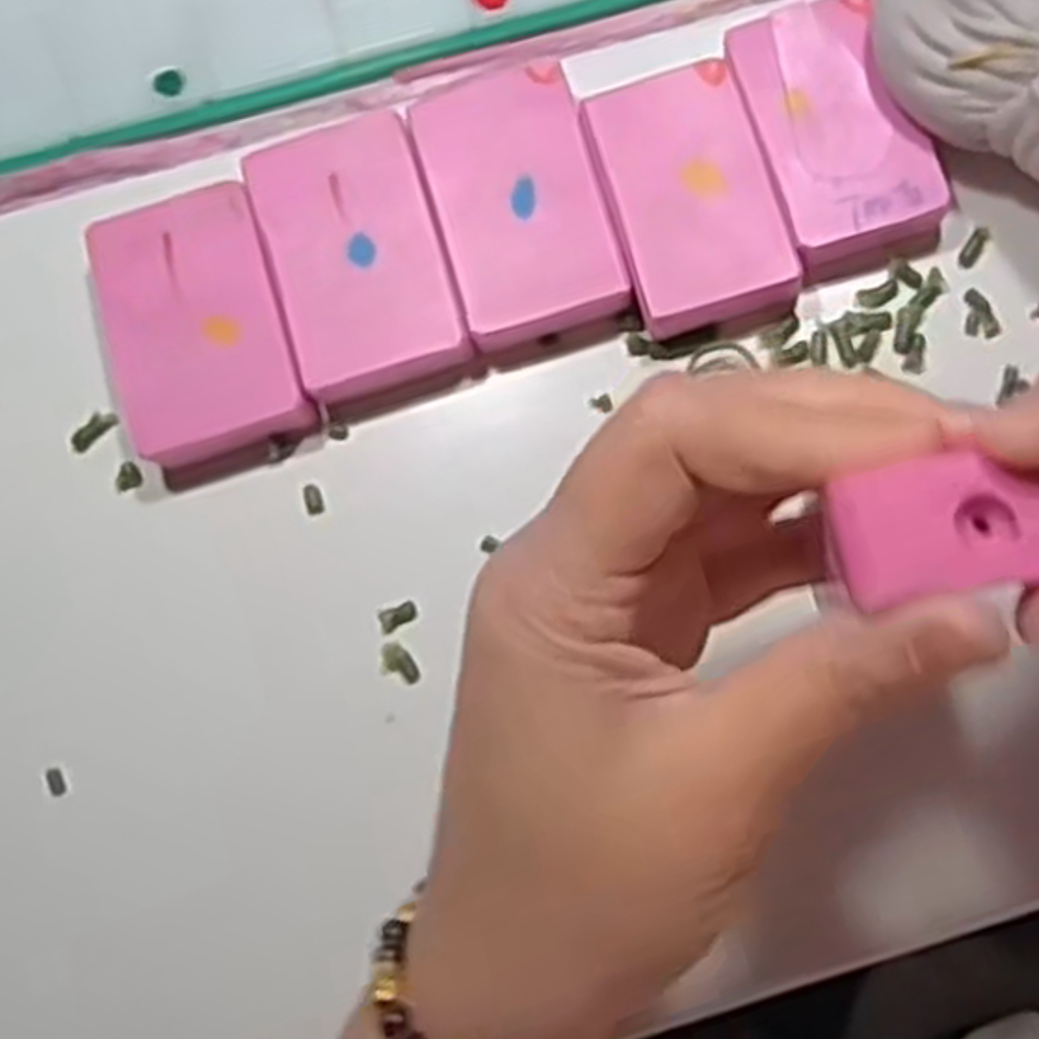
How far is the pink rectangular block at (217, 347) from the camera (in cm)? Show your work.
Edge pixels: (149, 205), (231, 458)
Actual span ≈ 7.1 cm
Apparent span = √((231 - 149)² + (458 - 205)²) = 266 px
Focal length ≈ 1260 px
Distance from the camera = focal length × actual span / apparent span = 1260 × 7.1 / 266 = 33.6 cm
